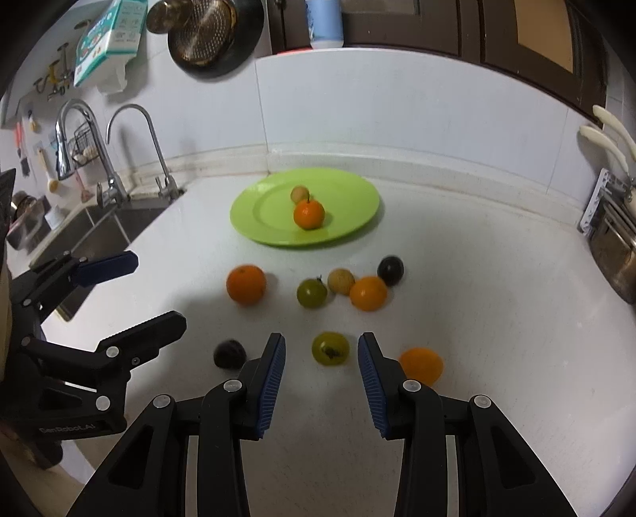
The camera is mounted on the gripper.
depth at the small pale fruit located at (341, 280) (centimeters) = 22.8
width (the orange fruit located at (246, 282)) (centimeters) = 3.9
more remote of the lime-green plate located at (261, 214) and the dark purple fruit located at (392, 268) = lime-green plate
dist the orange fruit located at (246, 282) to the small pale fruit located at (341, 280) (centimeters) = 8.9
